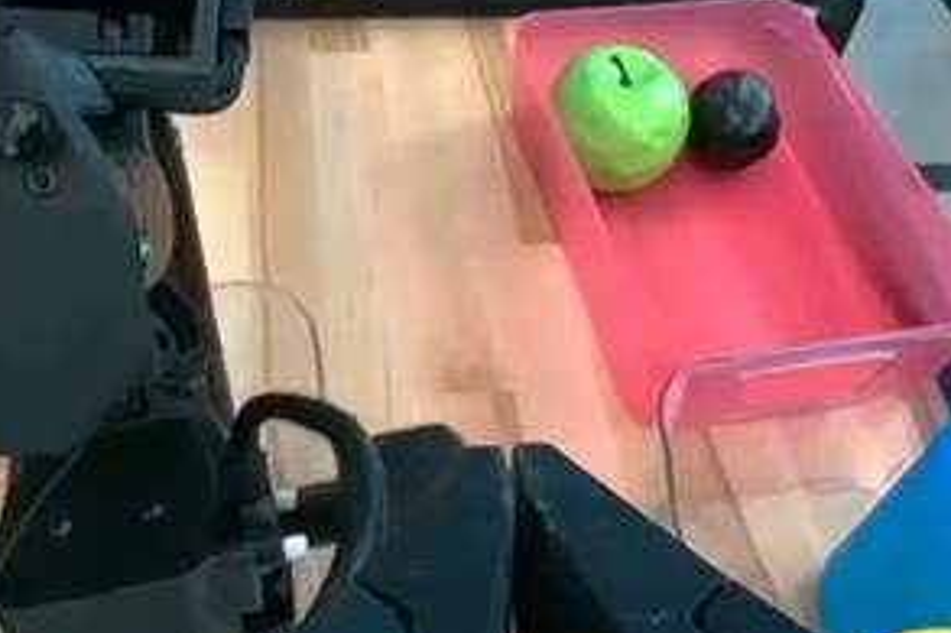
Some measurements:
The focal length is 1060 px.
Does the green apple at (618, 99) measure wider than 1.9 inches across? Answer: yep
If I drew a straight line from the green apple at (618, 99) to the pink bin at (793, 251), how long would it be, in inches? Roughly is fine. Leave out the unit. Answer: 5
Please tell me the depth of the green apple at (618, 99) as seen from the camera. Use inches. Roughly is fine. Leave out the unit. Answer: 22
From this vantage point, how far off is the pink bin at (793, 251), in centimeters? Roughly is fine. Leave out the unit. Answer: 61
